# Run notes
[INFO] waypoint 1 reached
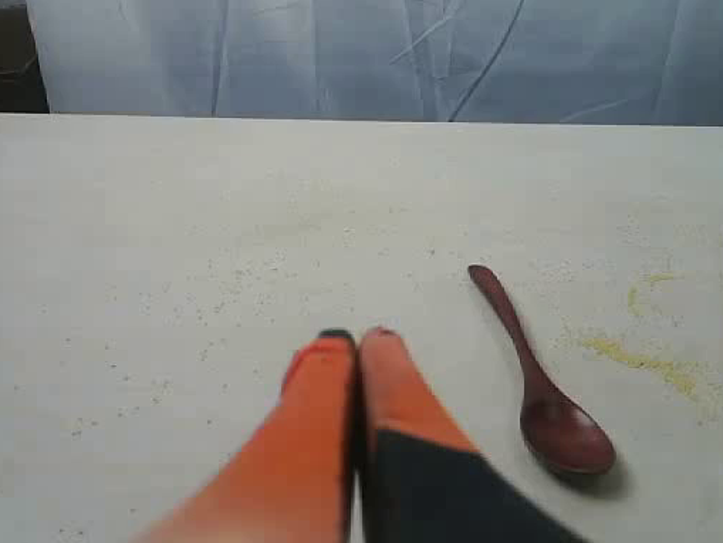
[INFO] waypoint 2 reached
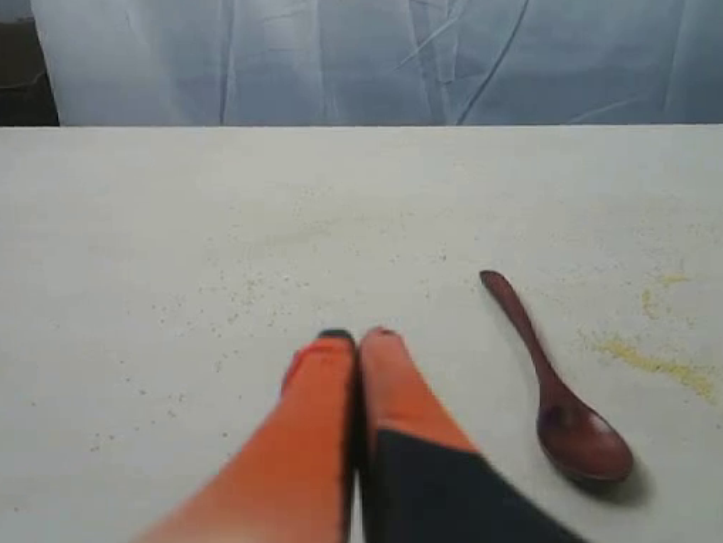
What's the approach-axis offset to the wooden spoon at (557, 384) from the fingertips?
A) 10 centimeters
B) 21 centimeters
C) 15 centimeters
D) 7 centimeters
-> B) 21 centimeters
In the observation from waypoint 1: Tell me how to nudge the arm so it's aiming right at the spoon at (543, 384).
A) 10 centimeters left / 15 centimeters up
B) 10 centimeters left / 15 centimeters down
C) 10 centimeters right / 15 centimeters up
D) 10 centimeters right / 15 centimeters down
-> D) 10 centimeters right / 15 centimeters down
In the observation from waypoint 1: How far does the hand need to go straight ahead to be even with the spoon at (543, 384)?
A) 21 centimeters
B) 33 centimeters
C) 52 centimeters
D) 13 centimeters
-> A) 21 centimeters
